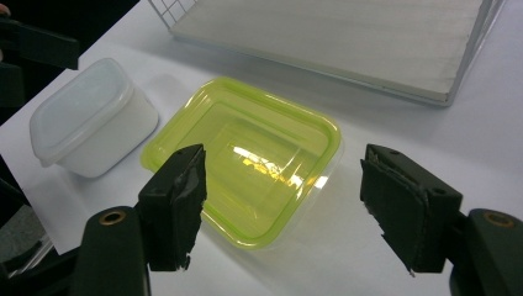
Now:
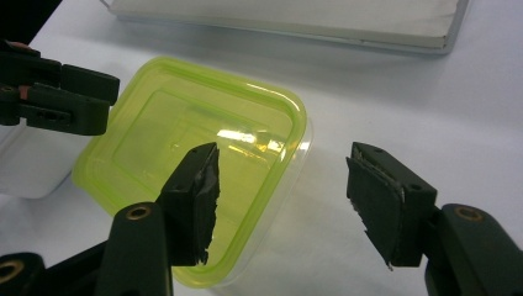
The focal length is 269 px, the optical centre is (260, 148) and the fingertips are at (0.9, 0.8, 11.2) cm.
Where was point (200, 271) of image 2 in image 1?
[247, 237]
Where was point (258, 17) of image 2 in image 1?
[302, 57]
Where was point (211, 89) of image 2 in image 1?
[264, 107]
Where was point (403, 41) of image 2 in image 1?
[415, 92]
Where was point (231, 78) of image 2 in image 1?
[280, 100]
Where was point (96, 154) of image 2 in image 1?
[162, 144]
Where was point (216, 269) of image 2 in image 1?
[261, 238]
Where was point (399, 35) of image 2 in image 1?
[412, 87]
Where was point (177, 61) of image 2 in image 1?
[237, 82]
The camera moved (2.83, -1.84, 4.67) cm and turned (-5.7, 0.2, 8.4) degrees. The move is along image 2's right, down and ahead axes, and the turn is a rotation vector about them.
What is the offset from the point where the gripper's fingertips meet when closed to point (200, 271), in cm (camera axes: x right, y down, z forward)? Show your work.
Match in image 1: (247, 237)
Lens distortion: small
Without the rotation = (247, 237) rotated by (5.7, -0.2, -8.4) degrees = (257, 209)
Parallax in y = 209 - 271 = -62 px
Pixels from centre = 209 - 148 = 61 px
Depth = (focal length * move down - pixels from centre * move ahead) / parallax = (269 * (-1.84) - 61 * 4.67) / (-62) = (-494.96 - 284.87) / (-62) = -779.83 / (-62) = 12.6 cm
Right of the camera = (x - centre x) * depth / focal length = (200 - 260) * 12.6 / 269 = -2.8 cm
Down from the camera = (y - centre y) * depth / focal length = (271 - 148) * 12.6 / 269 = 5.8 cm
From the fingertips = (right, down, depth) - fingertips = (-2.8, 5.8, 12.6) - (0.9, 0.8, 11.2) = (-3.7, 5.0, 1.4) cm
Between the fingers? no
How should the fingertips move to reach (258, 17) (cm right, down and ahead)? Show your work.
Match in image 1: (302, 57)
Lens distortion: small
Without the rotation = (302, 57) rotated by (5.7, -0.2, -8.4) degrees = (286, 21)
Parallax in x = 286 - 258 = 28 px
Pixels from centre = 286 - 260 = 26 px
Depth = (focal length * move right - pixels from centre * move ahead) / parallax = (269 * 2.83 - 26 * 4.67) / 28 = (761.27 - 121.42) / 28 = 639.85 / 28 = 22.9 cm
Right of the camera = (x - centre x) * depth / focal length = (258 - 260) * 22.9 / 269 = -0.2 cm
Down from the camera = (y - centre y) * depth / focal length = (17 - 148) * 22.9 / 269 = -11.2 cm
From the fingertips = (right, down, depth) - fingertips = (-0.2, -11.2, 22.9) - (0.9, 0.8, 11.2) = (-1.1, -12.0, 11.7) cm
Between the fingers? no
